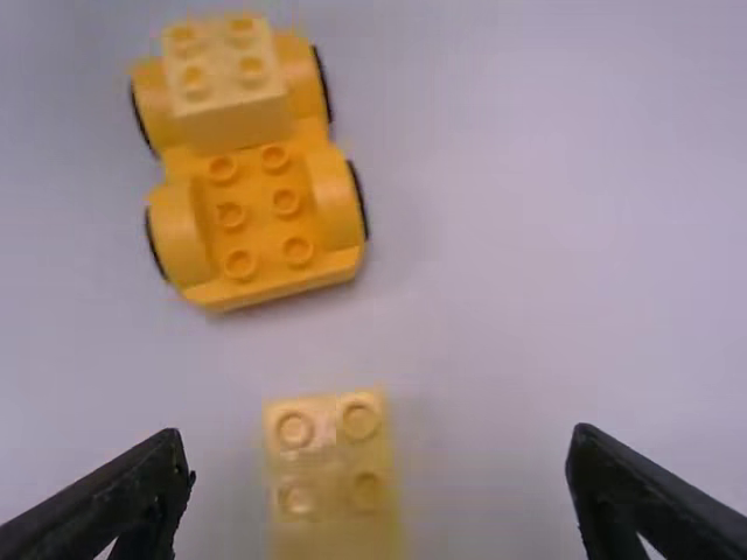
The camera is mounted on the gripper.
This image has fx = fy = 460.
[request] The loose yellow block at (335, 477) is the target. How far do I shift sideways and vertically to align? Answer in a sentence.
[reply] The end effector points straight at the loose yellow block at (335, 477) after shifting 0.010 m left and 0.016 m down.
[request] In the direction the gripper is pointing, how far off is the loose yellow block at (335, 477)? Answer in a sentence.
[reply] The forward offset of the loose yellow block at (335, 477) from the gripper's fingertips along the tool axis is 0.007 m.
